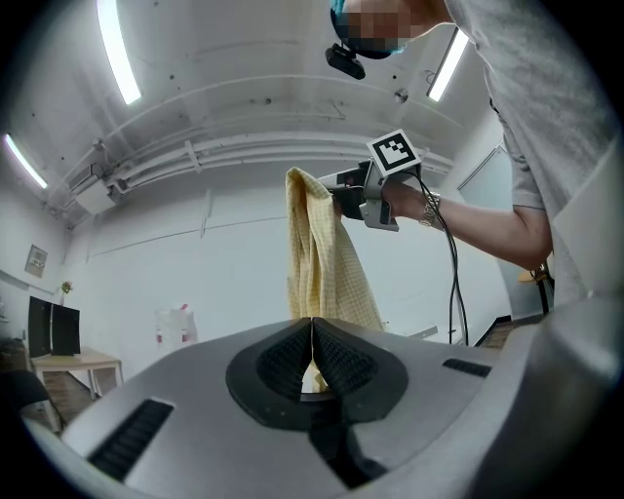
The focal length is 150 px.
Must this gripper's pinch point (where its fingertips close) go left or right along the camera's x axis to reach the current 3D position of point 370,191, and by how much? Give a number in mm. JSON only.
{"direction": "right", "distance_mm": 85}

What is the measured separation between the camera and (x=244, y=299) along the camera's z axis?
3.777ft

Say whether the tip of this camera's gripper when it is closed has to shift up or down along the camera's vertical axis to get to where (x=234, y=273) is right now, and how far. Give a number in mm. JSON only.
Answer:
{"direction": "down", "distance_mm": 188}

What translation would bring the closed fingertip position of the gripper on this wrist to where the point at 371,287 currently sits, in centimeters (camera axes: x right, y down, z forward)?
(56.9, 33.6, 119.1)

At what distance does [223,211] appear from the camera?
151.4cm

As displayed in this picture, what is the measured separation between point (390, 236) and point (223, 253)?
179.7cm

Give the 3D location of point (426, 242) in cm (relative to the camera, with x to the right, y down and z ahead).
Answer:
(149.1, -6.0, 161.0)

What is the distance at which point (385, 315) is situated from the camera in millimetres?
1198

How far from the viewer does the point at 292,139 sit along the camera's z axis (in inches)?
51.58

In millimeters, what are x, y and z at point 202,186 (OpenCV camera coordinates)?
(-1474, -821, 1653)

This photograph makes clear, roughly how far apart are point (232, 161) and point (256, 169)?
0.54 meters

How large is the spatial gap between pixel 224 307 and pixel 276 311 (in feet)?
1.49

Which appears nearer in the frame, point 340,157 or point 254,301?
point 254,301

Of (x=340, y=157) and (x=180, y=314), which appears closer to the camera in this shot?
(x=180, y=314)

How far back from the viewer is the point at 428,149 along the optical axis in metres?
1.48

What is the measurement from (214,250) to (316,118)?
6.613 ft

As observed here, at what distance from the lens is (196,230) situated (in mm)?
1372

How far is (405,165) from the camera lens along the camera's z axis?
0.574ft

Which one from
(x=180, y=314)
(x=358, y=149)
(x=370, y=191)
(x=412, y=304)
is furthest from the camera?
(x=358, y=149)

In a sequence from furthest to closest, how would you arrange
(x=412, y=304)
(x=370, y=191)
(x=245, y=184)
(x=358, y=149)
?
(x=245, y=184) → (x=358, y=149) → (x=412, y=304) → (x=370, y=191)

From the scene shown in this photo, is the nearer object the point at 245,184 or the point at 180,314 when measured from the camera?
the point at 180,314

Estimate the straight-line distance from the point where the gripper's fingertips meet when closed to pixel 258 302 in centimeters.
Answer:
121.2

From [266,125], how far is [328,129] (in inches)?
33.78

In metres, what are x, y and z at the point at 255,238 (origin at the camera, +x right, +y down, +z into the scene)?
(-0.543, -0.085, 1.405)

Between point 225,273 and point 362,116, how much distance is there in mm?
2671

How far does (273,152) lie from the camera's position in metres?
1.39

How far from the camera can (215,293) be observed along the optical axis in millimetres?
1138
